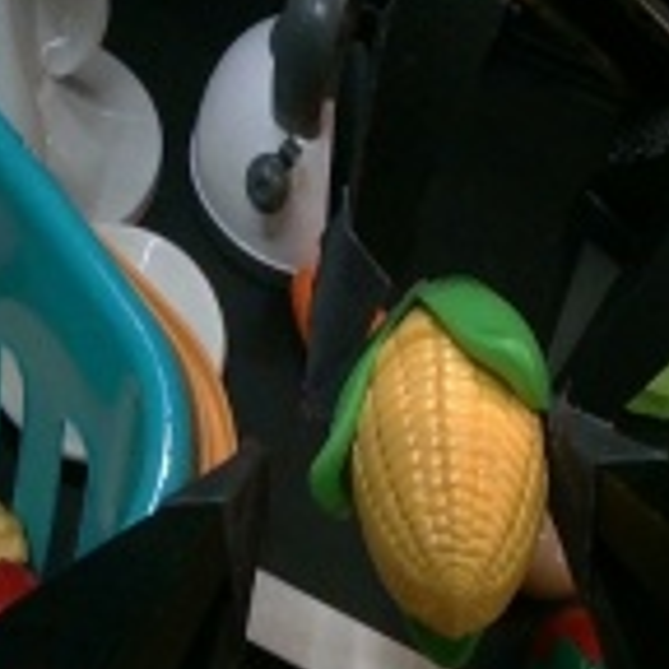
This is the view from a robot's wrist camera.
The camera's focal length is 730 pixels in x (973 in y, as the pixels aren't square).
quick check: point (216,243) or point (327,583) closer to cam?
point (327,583)
Tell me how far into the scene point (243,95) sits, measured from the camera. Measure in cm. Digits only.
32.8
Is the gap between the camera and point (295,104) smaller than 65 cm?
yes
What's nearer the camera in this picture, point (34,499) or point (109,206)?
point (34,499)
Depth to point (327,16), please. Measure in cm. Digits only.
28.5
What's the as-the-crow-flies distance from point (243,95) to point (295,104), in cm? Digits only.
3.3
